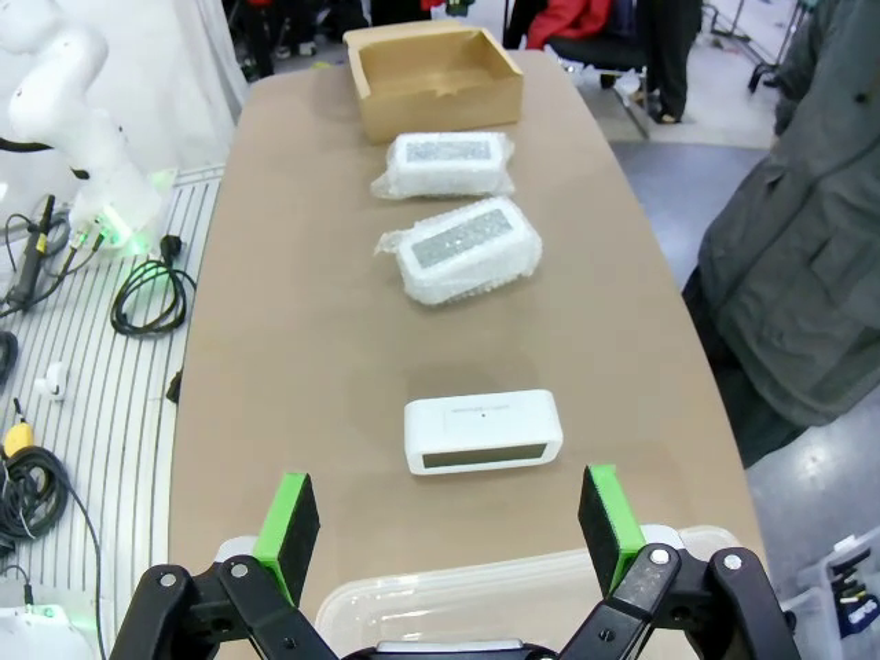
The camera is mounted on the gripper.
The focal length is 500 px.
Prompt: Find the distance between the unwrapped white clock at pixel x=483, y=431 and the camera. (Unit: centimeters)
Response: 41.1cm, roughly.

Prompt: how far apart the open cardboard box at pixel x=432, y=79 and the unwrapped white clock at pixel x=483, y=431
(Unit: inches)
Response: Roughly 26.5in.

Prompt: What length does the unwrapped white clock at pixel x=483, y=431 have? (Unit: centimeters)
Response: It comes to about 13.1cm.

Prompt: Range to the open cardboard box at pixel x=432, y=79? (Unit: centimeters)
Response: 81.0cm from the camera.

